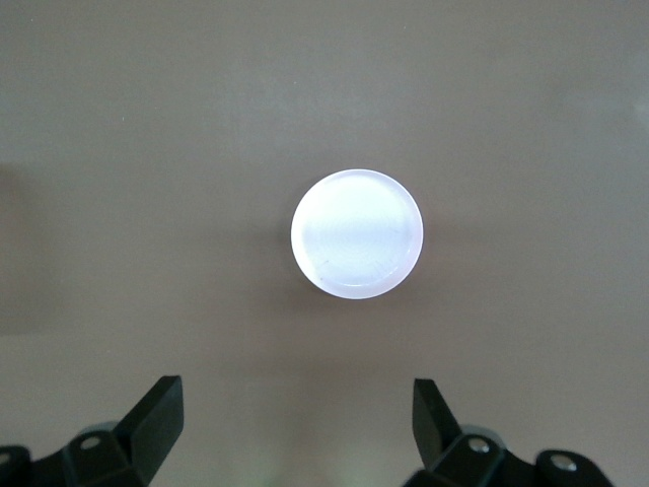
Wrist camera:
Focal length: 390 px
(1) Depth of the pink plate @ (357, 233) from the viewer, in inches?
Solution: 22.3 inches.
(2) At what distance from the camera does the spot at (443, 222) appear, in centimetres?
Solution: 56.6 centimetres.
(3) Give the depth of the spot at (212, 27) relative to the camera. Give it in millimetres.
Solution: 516 millimetres.
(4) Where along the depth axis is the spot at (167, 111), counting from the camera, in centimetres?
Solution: 53.6 centimetres.
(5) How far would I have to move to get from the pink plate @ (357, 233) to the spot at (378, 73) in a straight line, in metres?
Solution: 0.220 metres.
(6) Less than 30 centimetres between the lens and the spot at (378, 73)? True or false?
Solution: False.
